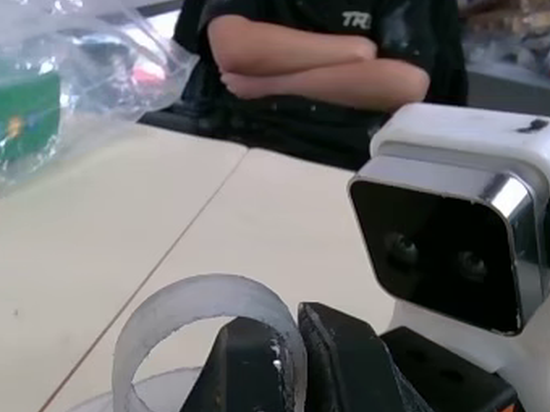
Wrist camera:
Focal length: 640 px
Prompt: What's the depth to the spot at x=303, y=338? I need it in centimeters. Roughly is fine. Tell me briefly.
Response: Depth: 9 cm.

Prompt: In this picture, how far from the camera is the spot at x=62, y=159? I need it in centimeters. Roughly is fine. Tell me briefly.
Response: 58 cm.

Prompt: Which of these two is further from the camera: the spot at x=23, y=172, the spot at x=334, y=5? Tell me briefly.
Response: My answer is the spot at x=334, y=5.

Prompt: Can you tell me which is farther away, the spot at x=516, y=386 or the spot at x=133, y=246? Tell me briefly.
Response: The spot at x=133, y=246 is further away.

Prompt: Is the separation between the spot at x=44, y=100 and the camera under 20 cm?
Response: no

